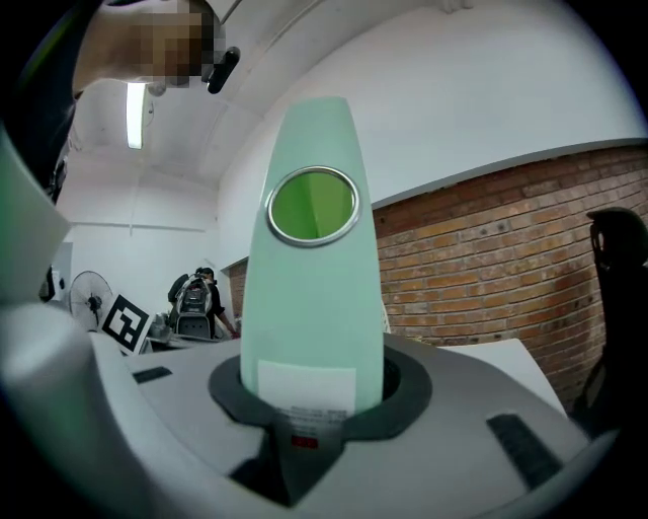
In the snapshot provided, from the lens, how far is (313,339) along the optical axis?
2.37 inches

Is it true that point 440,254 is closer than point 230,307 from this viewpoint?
Yes

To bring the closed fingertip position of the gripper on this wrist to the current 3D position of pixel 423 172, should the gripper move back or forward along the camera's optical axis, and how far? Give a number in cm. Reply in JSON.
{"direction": "forward", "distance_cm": 40.1}

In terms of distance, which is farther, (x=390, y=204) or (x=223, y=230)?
(x=223, y=230)

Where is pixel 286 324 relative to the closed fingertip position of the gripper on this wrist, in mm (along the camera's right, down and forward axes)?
(-9, -23, -45)

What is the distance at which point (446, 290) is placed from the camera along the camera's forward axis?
561mm

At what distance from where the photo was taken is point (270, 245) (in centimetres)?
7.0

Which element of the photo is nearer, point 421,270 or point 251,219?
point 421,270

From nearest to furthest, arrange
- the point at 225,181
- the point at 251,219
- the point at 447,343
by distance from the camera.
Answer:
the point at 447,343, the point at 251,219, the point at 225,181

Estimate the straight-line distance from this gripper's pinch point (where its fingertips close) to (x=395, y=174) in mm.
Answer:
700

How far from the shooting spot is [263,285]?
0.066 m

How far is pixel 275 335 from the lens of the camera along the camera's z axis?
0.197 ft

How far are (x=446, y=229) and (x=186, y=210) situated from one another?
10.775 ft

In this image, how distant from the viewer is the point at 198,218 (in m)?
2.169

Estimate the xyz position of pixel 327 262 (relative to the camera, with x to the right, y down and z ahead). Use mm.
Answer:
(2, 3, 69)

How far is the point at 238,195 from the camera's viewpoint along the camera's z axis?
1.708 meters

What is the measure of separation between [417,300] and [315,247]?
0.761 meters

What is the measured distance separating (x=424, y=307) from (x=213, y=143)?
2.893 meters

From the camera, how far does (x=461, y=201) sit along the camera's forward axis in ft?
1.690

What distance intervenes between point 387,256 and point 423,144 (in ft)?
1.806

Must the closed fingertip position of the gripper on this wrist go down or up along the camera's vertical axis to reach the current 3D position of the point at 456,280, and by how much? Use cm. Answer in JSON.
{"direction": "down", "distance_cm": 5.9}

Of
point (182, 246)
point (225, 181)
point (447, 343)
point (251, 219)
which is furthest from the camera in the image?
point (225, 181)

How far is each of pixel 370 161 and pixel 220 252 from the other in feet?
7.929

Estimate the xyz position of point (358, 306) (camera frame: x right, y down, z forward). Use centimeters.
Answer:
(1.6, 2.3, 6.4)

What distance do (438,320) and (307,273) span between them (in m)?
0.793

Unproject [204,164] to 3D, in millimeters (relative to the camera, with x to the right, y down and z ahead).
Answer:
(-1950, -1470, 1905)

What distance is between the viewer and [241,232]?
5.184 ft
